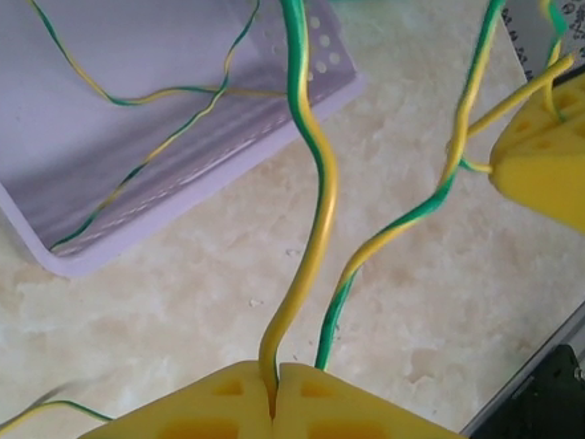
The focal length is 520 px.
<question>Give me the range from the camera to the basket at x=120, y=92. Report lengths in inches. Use a full sentence.</question>
<answer>The basket at x=120, y=92 appears at a camera distance of 13.7 in.</answer>
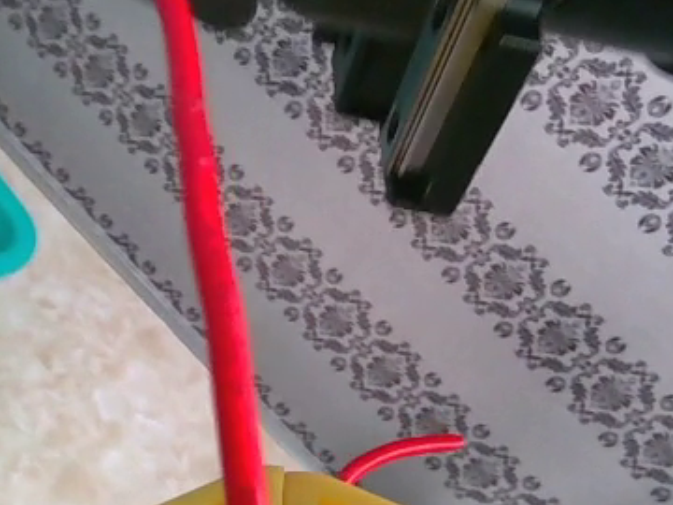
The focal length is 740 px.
<question>Give me the range from the camera to pixel x=335, y=128. Report lengths in inches. Use a full sentence.</question>
<answer>Pixel x=335, y=128 appears at a camera distance of 22.7 in.</answer>
